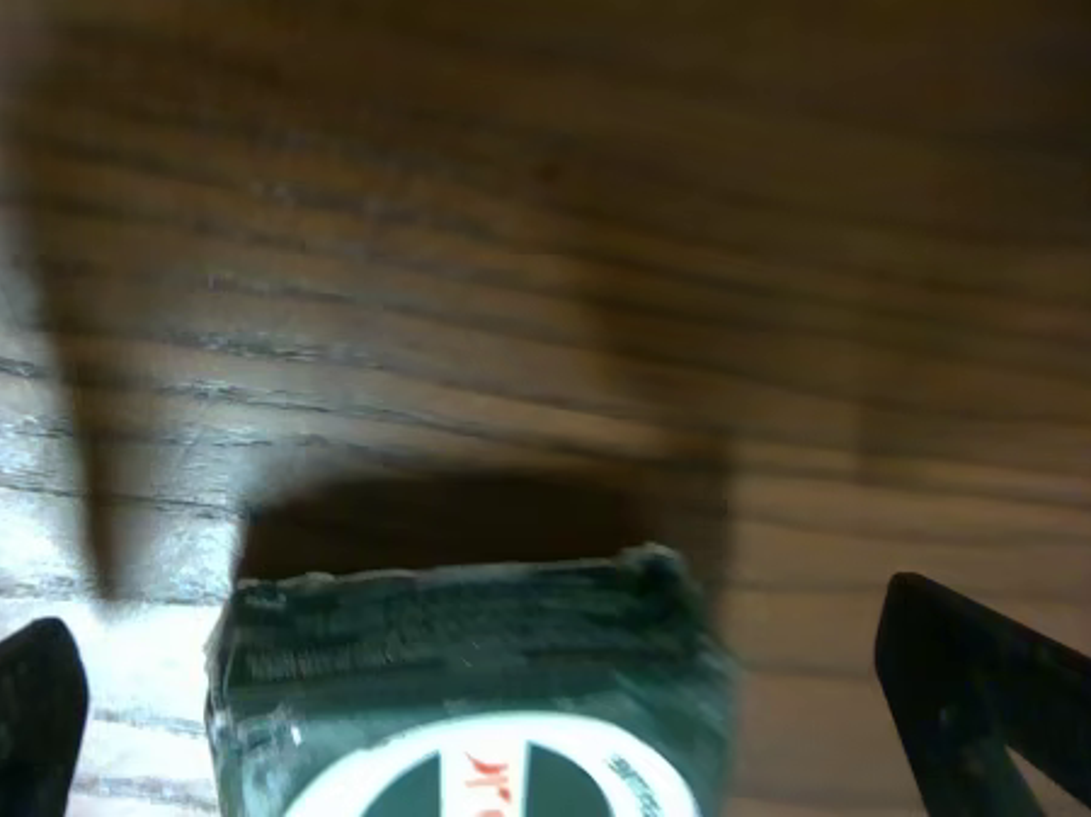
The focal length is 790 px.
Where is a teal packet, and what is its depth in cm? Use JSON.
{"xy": [469, 692], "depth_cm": 8.7}
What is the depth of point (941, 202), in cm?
9.7
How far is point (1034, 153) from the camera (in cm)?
9.6
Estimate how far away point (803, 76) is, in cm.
8.9
